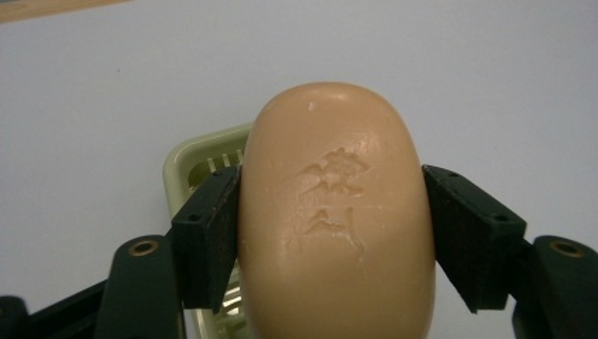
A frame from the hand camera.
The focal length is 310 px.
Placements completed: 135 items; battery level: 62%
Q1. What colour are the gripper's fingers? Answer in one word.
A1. Black

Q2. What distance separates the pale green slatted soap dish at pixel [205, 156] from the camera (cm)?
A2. 17.6

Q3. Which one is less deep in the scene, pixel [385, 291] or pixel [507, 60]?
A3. pixel [385, 291]

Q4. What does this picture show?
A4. A gripper with black fingers holds a smooth, rounded orange-tan object like a bar of soap above a pale green slatted dish on a white surface.

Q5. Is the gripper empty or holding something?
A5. Holding something

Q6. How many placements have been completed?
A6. 135 items have been placed so far.

